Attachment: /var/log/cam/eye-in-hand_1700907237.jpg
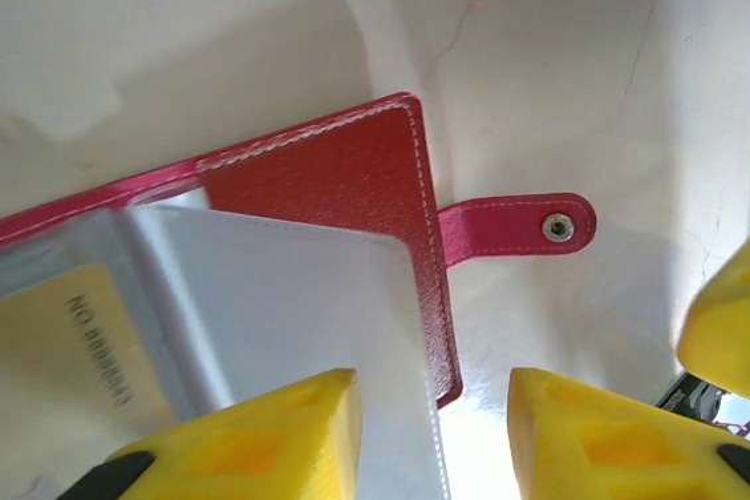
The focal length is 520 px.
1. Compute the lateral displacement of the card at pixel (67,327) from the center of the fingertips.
left 6.6 centimeters
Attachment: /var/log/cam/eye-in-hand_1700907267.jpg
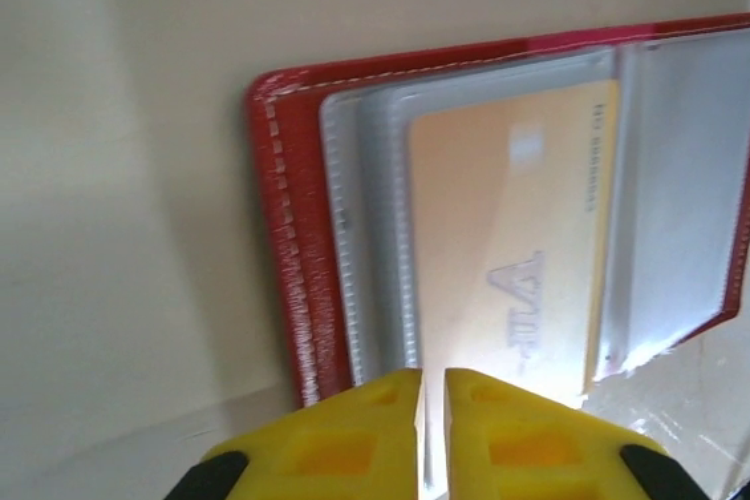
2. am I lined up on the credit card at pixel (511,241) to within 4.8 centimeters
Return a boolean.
true
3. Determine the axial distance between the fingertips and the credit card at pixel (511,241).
about 2.5 centimeters
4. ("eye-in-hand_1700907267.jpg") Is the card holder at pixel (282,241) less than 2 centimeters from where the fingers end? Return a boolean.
false
